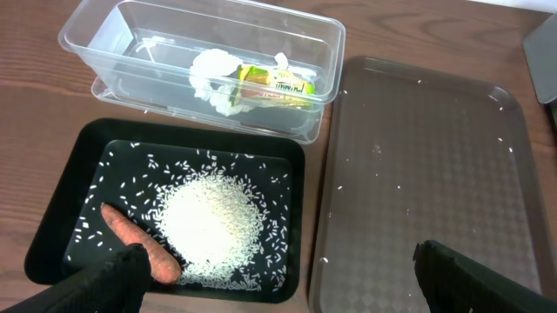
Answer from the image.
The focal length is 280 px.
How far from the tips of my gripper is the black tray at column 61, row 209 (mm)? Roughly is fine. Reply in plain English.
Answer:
Something like 328mm.
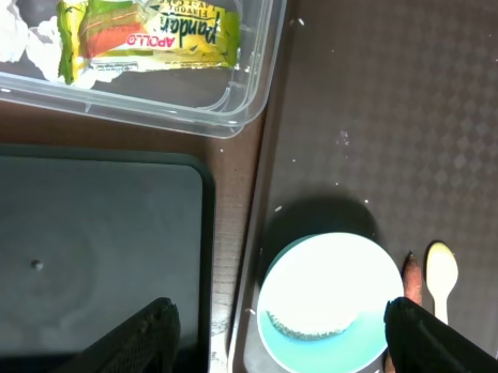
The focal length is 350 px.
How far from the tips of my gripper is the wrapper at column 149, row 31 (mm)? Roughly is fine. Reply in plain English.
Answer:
Something like 230mm.
